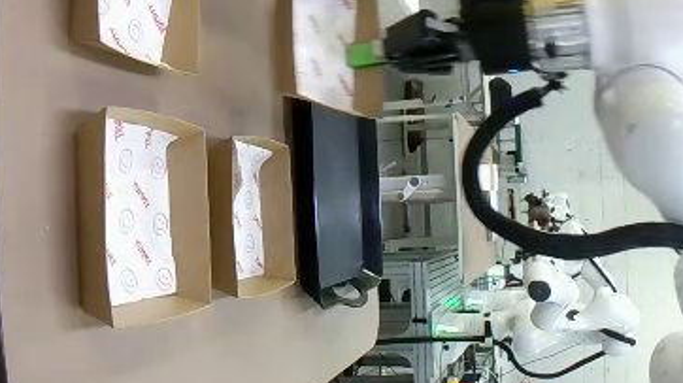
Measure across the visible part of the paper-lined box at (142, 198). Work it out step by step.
Actual size ≈ 15.9 cm
Edges: (139, 111), (147, 324)
Size in pixels = sqrt((147 - 139)^2 + (324 - 111)^2) = 213 px
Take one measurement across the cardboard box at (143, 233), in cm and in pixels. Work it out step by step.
Actual size ≈ 15.9 cm
Edges: (139, 110), (147, 324)
Size in pixels = sqrt((147 - 139)^2 + (324 - 110)^2) = 214 px
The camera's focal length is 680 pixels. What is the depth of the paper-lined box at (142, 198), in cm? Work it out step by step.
Distance from the camera = focal length * actual size / size in pixels = 680 * 15.9 / 213 = 50.8 cm
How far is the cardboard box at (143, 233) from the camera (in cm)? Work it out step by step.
Distance from the camera = focal length * actual size / size in pixels = 680 * 15.9 / 214 = 50.5 cm
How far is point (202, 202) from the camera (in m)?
0.554
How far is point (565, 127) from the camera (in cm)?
465.1
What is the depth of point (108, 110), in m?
0.418
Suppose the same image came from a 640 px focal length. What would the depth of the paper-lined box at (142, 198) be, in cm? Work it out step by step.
Distance from the camera = focal length * actual size / size in pixels = 640 * 15.9 / 213 = 47.8 cm
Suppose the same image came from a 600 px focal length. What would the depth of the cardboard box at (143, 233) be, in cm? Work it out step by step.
Distance from the camera = focal length * actual size / size in pixels = 600 * 15.9 / 214 = 44.6 cm
